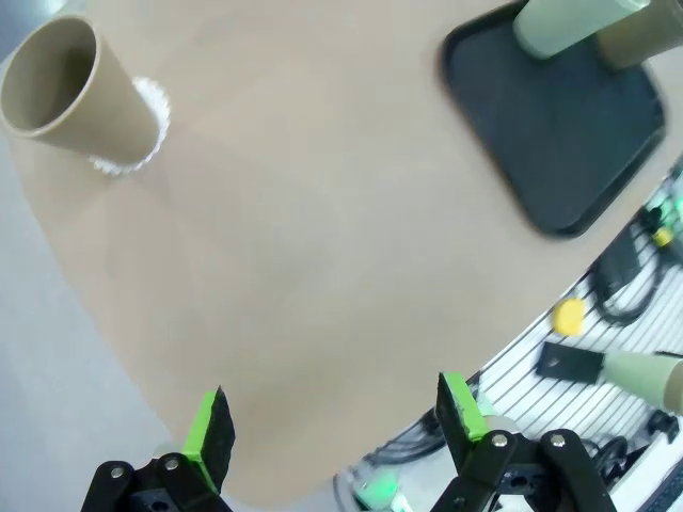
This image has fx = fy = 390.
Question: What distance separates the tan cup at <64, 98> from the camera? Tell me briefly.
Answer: In camera coordinates, the tan cup at <64, 98> has a depth of 241 millimeters.

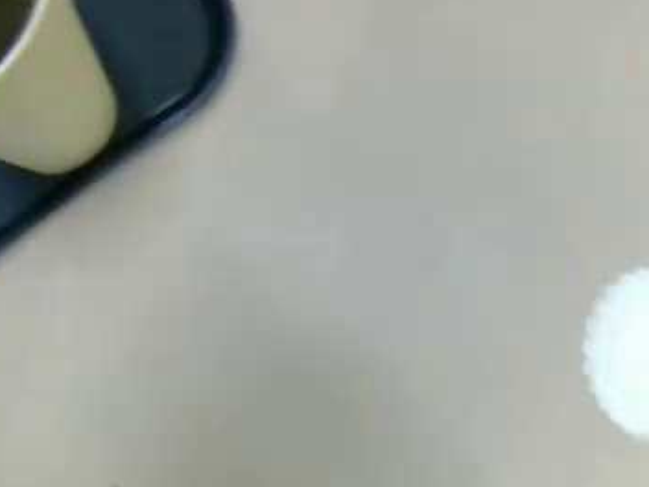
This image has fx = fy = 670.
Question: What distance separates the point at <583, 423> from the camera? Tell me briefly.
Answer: In camera coordinates, the point at <583, 423> has a depth of 356 millimeters.

